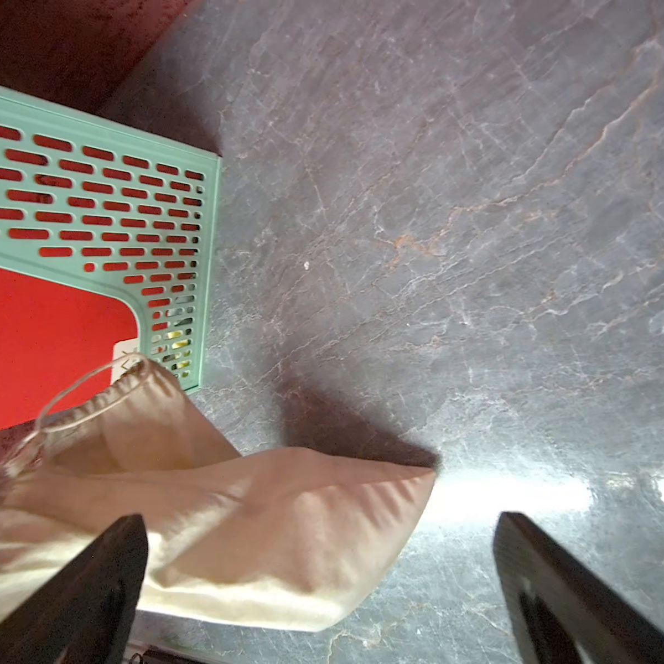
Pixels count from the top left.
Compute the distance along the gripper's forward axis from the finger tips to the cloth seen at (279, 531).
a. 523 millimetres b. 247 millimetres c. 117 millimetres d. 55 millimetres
c
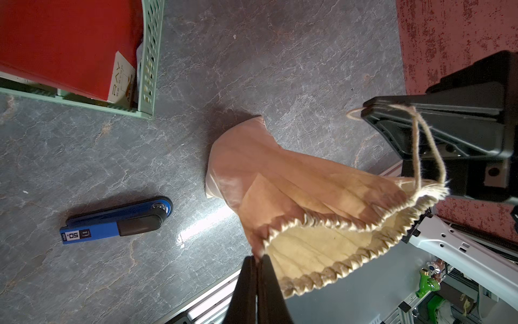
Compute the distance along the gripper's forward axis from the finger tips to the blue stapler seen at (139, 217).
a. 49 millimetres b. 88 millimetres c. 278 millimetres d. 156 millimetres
d
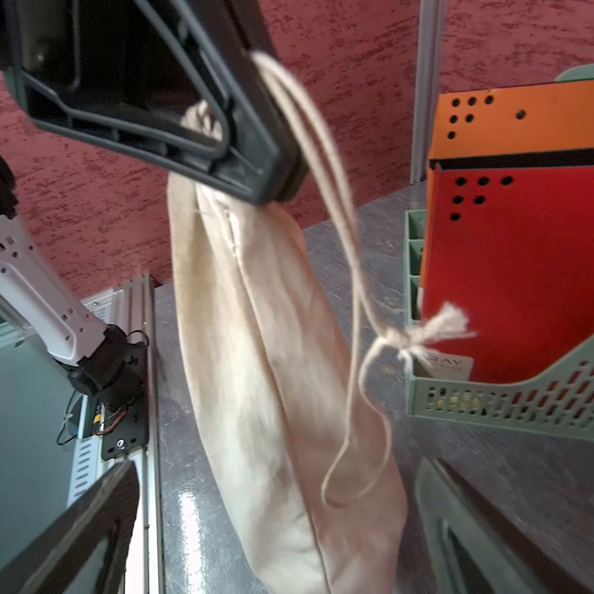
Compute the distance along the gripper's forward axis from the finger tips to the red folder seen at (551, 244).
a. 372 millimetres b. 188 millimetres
b
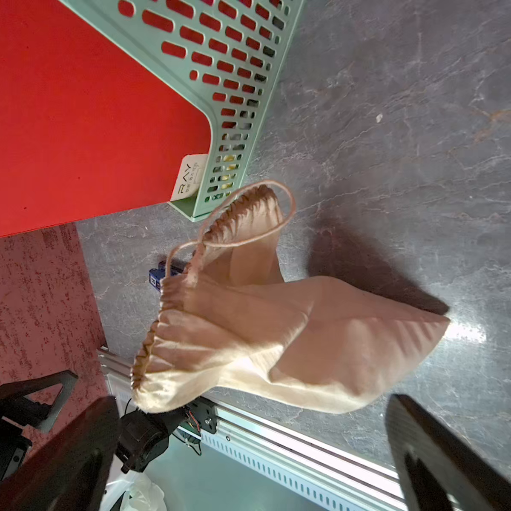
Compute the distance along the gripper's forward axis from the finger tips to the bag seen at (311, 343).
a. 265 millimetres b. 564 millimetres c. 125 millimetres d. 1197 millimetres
c
